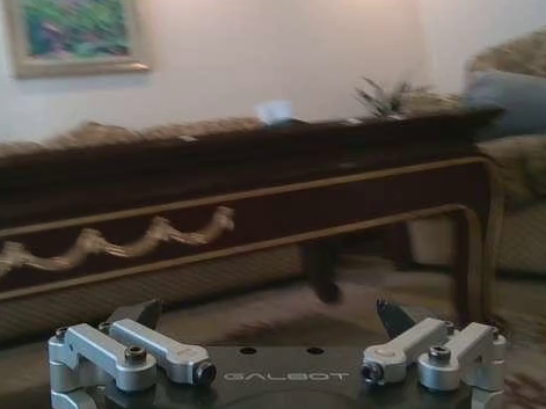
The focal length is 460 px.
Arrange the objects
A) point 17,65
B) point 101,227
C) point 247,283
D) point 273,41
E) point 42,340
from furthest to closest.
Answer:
point 273,41
point 17,65
point 247,283
point 42,340
point 101,227

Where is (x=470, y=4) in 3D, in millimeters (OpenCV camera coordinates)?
(1378, -1408, 3233)

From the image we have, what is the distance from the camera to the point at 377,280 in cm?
186.3

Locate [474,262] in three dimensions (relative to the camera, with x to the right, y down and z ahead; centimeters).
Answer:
(42.6, 12.3, 98.2)

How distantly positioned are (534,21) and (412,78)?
3.041ft

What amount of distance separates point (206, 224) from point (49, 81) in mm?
2386

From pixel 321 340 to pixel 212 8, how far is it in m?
2.542

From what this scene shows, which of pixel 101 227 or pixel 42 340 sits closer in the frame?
pixel 101 227

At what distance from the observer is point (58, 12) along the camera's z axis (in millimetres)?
2672

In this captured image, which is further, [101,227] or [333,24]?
[333,24]

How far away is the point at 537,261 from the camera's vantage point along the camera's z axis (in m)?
1.406

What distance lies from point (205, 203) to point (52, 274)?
10.18 inches

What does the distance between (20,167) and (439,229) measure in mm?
1514

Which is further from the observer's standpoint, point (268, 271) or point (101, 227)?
point (268, 271)

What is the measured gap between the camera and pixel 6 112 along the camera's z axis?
8.338ft

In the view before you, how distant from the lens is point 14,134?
100.50 inches

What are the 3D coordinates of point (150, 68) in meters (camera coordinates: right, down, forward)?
(-0.788, -0.869, 2.862)

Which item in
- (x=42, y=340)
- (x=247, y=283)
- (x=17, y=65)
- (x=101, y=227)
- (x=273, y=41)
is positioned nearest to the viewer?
(x=101, y=227)

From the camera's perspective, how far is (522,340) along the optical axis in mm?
1021

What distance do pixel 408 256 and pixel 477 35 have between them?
2.093 metres

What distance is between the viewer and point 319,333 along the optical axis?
4.211ft

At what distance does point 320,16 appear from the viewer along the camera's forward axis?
3.334m

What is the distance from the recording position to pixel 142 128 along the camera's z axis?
281.4 centimetres
